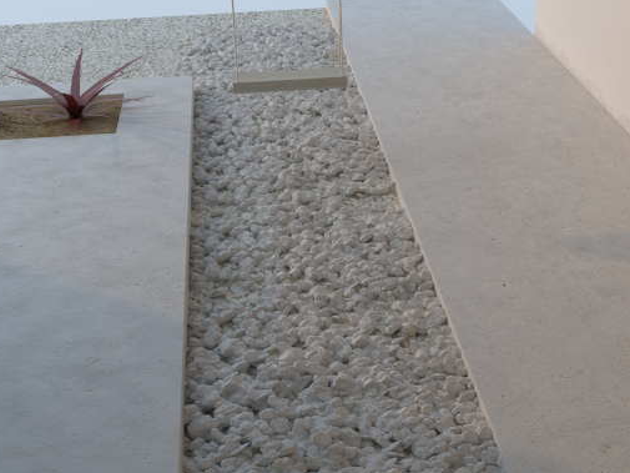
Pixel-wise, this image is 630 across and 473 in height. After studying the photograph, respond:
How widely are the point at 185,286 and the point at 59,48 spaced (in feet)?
11.1

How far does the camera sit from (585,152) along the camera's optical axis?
4.66 meters

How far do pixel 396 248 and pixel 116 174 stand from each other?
1.22m

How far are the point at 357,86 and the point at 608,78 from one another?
1256mm

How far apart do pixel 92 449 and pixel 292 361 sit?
0.72 metres

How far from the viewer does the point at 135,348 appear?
3.25 m

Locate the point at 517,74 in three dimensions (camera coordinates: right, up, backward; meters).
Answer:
(1.03, 0.82, -5.64)

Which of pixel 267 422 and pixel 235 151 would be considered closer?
pixel 267 422

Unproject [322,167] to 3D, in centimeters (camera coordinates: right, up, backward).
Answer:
(3, 29, -467)

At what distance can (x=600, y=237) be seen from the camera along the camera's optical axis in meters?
3.94

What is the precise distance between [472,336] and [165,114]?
7.39ft

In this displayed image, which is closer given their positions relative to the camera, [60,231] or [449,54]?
[60,231]

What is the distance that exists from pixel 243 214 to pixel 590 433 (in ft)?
5.89

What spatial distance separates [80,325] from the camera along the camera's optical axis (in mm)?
3382

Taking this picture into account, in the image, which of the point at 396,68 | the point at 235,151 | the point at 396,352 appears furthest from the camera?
the point at 396,68

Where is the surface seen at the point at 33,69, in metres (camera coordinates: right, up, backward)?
(-1.57, 0.93, -6.16)

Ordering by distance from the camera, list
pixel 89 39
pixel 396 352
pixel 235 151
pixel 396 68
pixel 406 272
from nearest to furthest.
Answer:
pixel 396 352 → pixel 406 272 → pixel 235 151 → pixel 396 68 → pixel 89 39

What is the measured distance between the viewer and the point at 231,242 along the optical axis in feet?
13.5

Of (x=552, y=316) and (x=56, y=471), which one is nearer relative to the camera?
(x=56, y=471)

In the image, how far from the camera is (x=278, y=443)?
290 cm

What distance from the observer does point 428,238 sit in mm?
3977

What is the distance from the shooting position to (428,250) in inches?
153

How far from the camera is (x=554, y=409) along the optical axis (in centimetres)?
301
